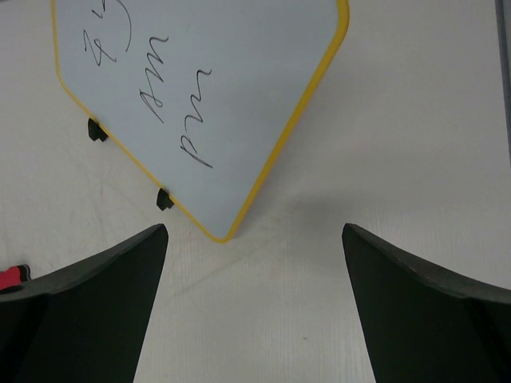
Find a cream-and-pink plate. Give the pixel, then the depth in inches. cream-and-pink plate not visible
